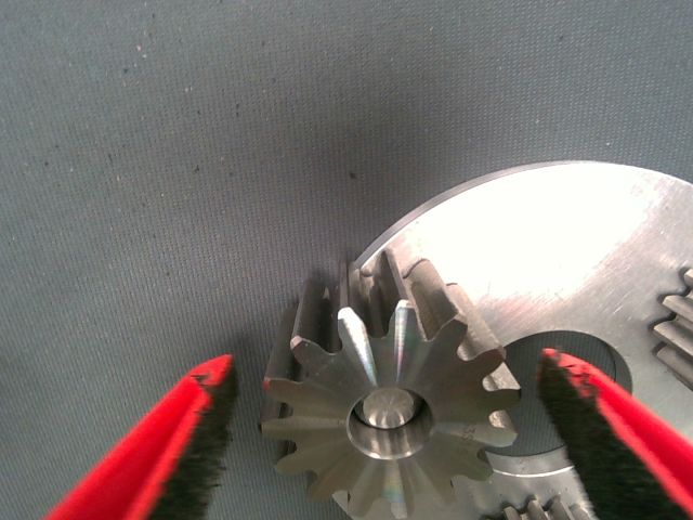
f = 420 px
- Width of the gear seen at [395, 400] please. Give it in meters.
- My estimate is 0.047 m.
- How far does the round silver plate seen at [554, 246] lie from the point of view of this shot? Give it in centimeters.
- Around 10.0 cm.
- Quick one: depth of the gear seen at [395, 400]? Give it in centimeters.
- Close to 8.5 cm.
